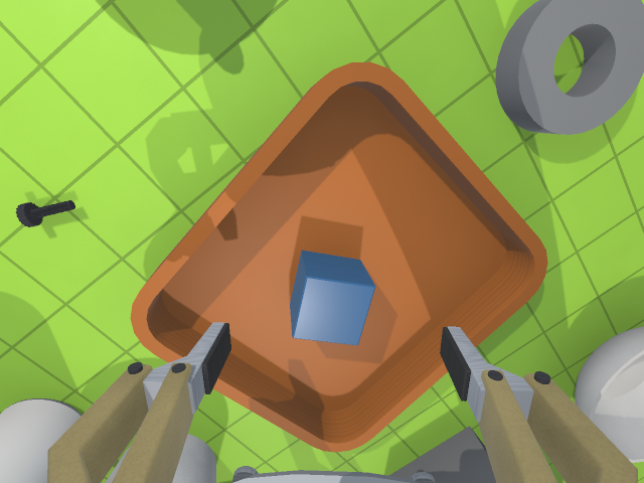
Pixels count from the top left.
Which way, and how far, should the hand shift sideways to be centered on the block @ [330, 298]? Tell me briefly. Roughly 0.2 centimetres to the left.
Which way, and how far, should the hand shift sideways to be centered on the bowl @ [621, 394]? Tell me briefly. Roughly 22.6 centimetres to the right.
Which way, and how far, should the hand shift sideways to be centered on the tray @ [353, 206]? Tell me briefly. Roughly 1.0 centimetres to the right.
